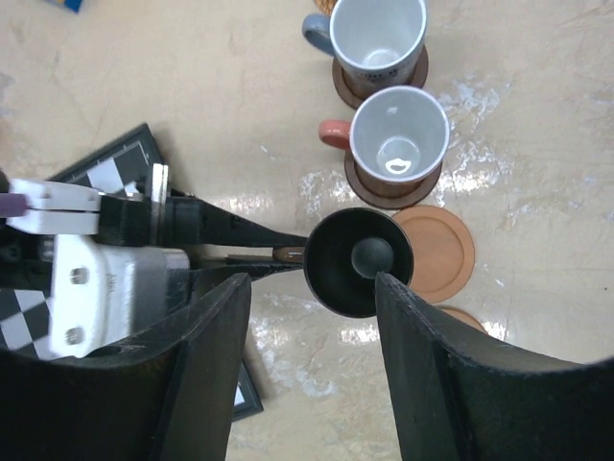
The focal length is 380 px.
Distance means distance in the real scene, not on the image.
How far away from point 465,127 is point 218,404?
12.89 inches

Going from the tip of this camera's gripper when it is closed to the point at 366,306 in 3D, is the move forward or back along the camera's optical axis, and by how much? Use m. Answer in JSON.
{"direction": "forward", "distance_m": 0.093}

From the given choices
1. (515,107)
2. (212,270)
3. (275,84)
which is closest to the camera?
(212,270)

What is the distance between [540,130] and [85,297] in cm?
36.4

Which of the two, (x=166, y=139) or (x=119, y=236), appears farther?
(x=166, y=139)

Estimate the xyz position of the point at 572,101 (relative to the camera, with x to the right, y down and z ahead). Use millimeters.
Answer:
(226, -118, 326)

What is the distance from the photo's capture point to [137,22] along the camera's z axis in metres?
0.418

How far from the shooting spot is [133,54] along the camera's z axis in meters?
0.419

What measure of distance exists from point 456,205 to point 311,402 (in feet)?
0.779

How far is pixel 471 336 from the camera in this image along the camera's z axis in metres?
0.084

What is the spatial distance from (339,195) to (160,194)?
210 millimetres

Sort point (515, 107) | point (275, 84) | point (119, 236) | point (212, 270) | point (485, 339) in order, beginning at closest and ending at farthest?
point (485, 339) → point (119, 236) → point (212, 270) → point (515, 107) → point (275, 84)

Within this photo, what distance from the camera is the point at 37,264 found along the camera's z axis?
193mm

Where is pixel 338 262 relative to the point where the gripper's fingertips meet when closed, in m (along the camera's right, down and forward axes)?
(0.019, 0.002, 0.133)

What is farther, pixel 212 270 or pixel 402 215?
pixel 402 215

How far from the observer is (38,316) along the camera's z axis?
16.47 inches

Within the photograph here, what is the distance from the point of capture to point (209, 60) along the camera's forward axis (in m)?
0.399

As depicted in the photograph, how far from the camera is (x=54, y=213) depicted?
112 mm

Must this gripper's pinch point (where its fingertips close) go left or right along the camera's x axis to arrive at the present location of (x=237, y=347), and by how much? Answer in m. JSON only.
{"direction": "left", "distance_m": 0.025}

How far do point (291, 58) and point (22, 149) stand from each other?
345mm

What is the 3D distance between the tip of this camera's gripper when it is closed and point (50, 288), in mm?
151

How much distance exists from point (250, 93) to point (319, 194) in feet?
0.423

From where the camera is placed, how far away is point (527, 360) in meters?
0.064

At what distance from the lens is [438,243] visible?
1.128 ft

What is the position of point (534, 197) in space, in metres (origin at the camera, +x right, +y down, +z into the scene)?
(0.196, -0.035, 0.332)

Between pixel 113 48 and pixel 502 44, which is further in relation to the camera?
pixel 113 48

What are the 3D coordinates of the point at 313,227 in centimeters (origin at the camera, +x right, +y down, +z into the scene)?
(-0.1, -0.9, 37.5)
